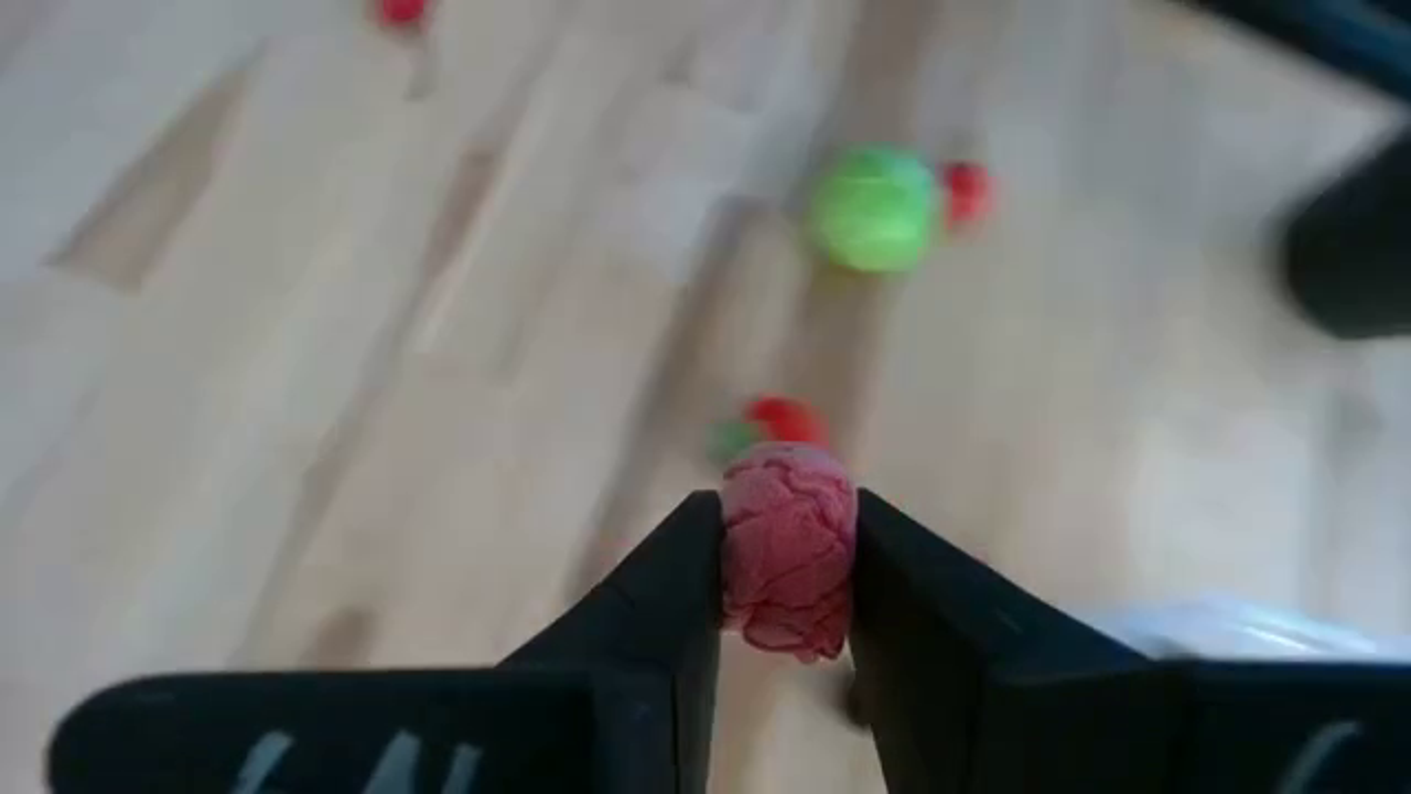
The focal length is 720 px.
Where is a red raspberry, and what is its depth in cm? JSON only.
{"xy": [785, 548], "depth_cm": 8.9}
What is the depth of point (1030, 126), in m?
0.34
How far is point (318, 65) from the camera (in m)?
0.28
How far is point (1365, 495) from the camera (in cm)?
32.6
